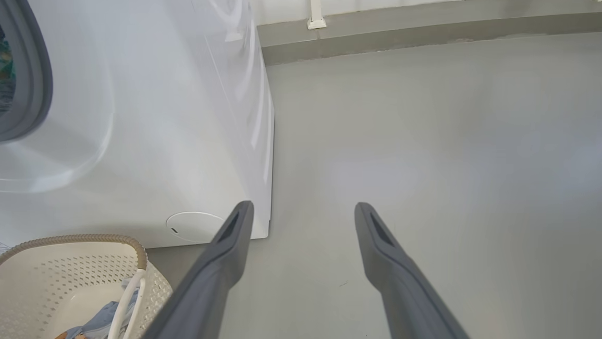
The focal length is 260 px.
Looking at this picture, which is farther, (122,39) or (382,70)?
(382,70)

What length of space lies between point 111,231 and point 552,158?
0.843 m

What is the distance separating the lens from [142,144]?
0.273 m

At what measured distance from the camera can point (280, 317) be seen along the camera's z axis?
1.259ft

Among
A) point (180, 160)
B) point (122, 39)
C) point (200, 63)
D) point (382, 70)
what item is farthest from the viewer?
point (382, 70)

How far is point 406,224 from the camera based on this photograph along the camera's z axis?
0.460 metres

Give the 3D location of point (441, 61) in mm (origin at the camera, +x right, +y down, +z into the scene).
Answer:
(448, -345, 809)

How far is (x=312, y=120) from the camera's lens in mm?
680

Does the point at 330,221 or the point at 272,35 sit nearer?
the point at 330,221

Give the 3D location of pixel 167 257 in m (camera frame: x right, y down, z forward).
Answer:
(-0.246, 0.162, 0.459)

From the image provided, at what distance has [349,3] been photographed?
94.2 centimetres

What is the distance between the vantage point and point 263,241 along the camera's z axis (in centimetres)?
46.7

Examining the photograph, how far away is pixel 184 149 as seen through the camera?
283 millimetres

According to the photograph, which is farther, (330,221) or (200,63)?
(330,221)

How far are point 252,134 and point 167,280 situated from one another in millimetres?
291

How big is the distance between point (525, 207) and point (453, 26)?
70.6 centimetres

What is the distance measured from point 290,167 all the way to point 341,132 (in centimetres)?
16.4

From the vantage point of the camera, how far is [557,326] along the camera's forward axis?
0.333 meters

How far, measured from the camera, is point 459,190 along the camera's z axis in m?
0.492

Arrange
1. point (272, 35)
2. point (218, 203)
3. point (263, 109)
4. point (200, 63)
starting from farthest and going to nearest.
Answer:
point (272, 35) → point (263, 109) → point (218, 203) → point (200, 63)

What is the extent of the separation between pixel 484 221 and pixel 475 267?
91 mm

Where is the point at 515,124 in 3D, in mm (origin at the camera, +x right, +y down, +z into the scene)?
(498, -103, 587)

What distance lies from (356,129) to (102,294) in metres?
0.621
